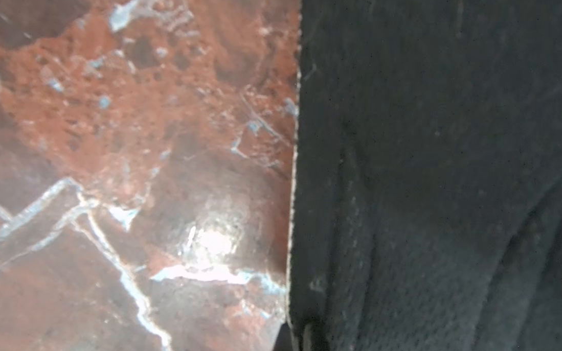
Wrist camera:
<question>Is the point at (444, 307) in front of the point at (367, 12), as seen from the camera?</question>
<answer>no</answer>
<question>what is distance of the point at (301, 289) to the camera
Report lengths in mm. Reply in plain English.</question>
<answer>Somewhere near 96mm.</answer>
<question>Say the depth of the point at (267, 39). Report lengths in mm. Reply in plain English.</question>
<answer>The depth is 74mm.</answer>
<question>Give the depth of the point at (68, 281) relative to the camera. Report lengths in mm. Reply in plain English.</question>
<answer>Somewhere near 110mm.</answer>
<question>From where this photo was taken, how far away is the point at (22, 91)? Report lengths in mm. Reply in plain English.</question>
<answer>That's 88mm.</answer>
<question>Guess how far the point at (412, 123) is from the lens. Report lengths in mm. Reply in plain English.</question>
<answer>Its depth is about 74mm.</answer>
